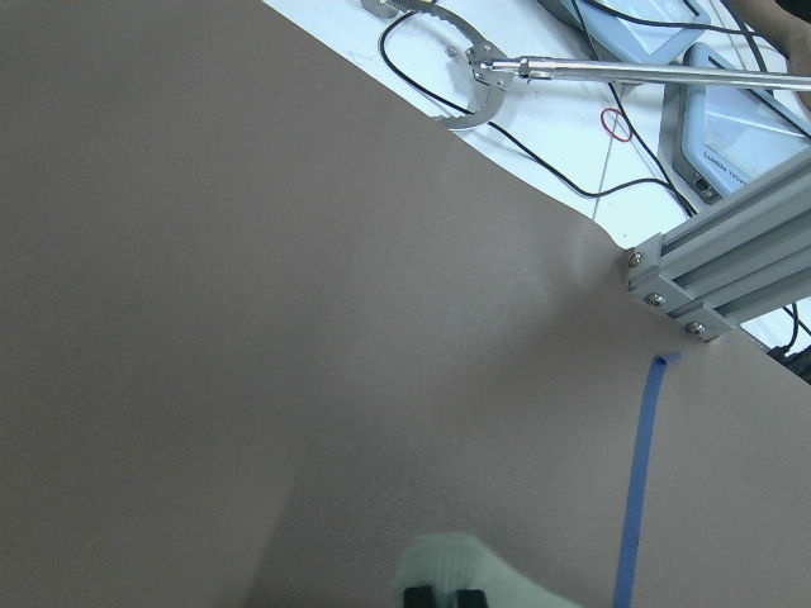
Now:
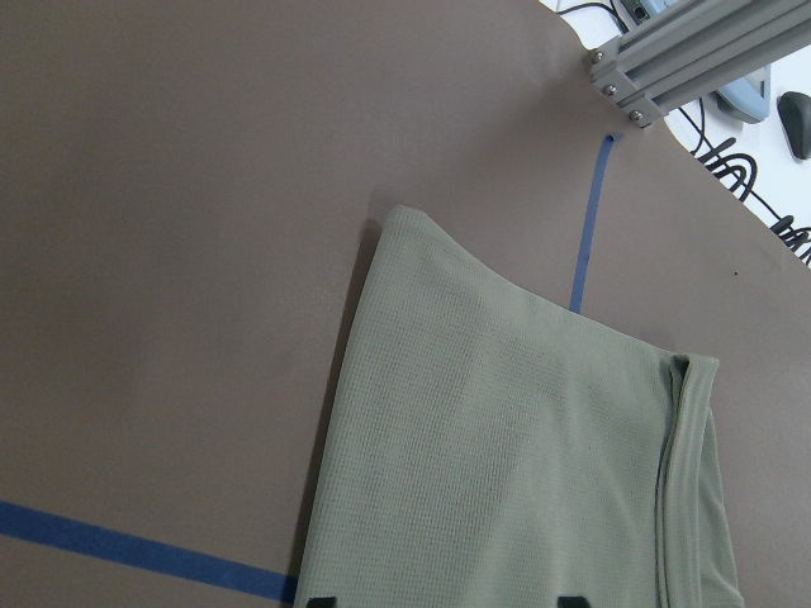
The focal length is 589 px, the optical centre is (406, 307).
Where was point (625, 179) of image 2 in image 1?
[687, 413]
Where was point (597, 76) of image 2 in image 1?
[636, 283]
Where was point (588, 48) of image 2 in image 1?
[624, 247]
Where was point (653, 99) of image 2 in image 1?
[715, 309]
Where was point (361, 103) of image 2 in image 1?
[287, 354]
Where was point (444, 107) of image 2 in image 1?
[413, 345]
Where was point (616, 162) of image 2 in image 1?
[672, 391]
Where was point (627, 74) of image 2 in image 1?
[676, 281]
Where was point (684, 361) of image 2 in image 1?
out of view
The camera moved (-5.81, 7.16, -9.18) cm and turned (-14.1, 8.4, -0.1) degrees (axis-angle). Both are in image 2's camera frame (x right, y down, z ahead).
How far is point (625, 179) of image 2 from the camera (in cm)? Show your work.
In image 1: (687, 413)
Lens distortion: small
With the camera's turn undone = (687, 413) rotated by (14.1, -8.4, 0.1) degrees = (584, 265)
Parallax in y = 265 - 179 = 86 px
Pixels from centre = 265 - 307 = -42 px
Depth = (focal length * move down - pixels from centre * move ahead) / parallax = (589 * 7.16 - (-42) * (-9.18)) / 86 = (4217.24 - 385.56) / 86 = 3831.68 / 86 = 44.6 cm
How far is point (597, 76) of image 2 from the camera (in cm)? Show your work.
In image 1: (636, 283)
Lens distortion: small
With the camera's turn undone = (636, 283) rotated by (14.1, -8.4, 0.1) degrees = (548, 138)
Parallax in y = 138 - 76 = 62 px
Pixels from centre = 138 - 307 = -169 px
Depth = (focal length * move down - pixels from centre * move ahead) / parallax = (589 * 7.16 - (-169) * (-9.18)) / 62 = (4217.24 - 1551.42) / 62 = 2665.82 / 62 = 43.0 cm
